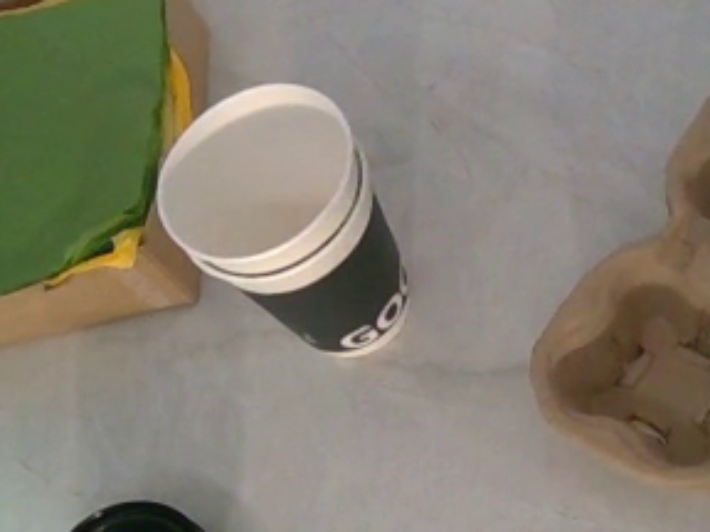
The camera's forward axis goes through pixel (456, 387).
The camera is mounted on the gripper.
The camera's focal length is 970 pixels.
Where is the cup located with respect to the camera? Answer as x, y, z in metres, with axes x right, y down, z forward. [-0.084, -0.083, 0.432]
